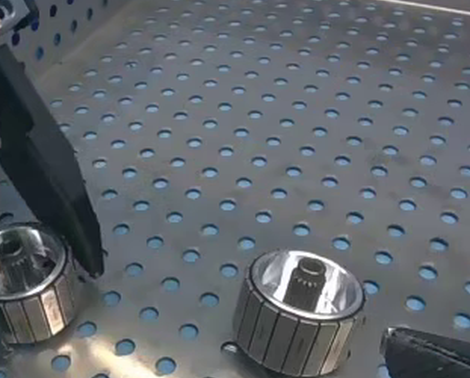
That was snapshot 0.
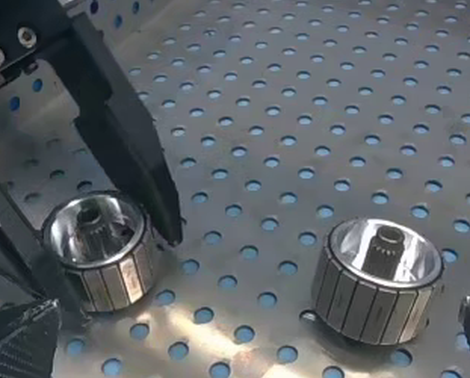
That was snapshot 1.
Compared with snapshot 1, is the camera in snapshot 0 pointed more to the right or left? Right
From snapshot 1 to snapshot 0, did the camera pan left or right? Right
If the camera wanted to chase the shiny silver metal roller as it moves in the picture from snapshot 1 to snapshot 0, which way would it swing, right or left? Left
